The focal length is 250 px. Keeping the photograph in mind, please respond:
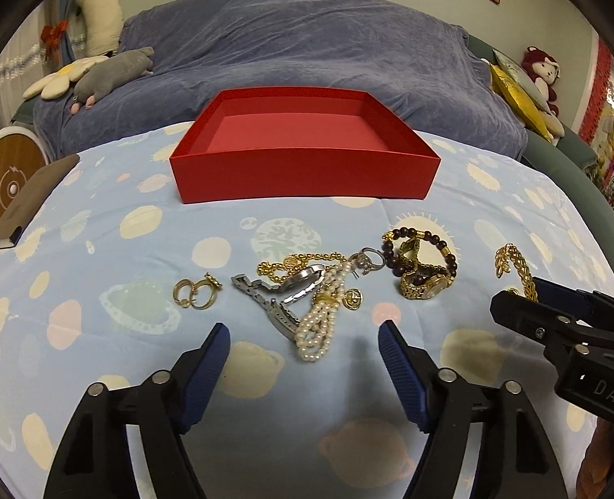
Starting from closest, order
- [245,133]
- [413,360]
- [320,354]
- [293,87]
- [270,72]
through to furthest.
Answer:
1. [413,360]
2. [320,354]
3. [245,133]
4. [293,87]
5. [270,72]

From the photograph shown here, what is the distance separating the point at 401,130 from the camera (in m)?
0.264

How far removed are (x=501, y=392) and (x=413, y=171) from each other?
0.196m

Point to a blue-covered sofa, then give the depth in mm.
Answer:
(304,52), 842 mm

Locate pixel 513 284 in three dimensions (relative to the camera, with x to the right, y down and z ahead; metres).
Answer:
(0.194, 0.030, 0.173)

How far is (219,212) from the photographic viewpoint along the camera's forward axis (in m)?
0.201

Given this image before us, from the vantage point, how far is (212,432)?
0.312 feet

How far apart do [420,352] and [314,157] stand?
16.1cm

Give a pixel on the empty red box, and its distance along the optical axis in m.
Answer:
(304, 174), 0.203 m

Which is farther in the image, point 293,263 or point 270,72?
point 270,72

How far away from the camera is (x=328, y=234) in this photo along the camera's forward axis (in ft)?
0.635

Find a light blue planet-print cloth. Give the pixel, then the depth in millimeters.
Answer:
(103, 253), 163 millimeters

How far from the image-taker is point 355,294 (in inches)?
6.13

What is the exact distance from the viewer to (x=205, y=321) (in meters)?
0.138

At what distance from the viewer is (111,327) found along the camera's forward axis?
12.4 centimetres

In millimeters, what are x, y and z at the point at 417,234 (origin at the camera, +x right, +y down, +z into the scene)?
(94, -14, 199)

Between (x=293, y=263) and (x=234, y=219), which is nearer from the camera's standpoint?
(x=293, y=263)

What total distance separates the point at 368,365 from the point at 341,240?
0.315 feet

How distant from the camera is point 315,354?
0.404ft

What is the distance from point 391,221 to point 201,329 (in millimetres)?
172

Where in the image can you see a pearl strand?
(320, 322)

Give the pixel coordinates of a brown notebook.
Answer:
(26,201)

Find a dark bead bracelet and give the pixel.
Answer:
(421, 250)
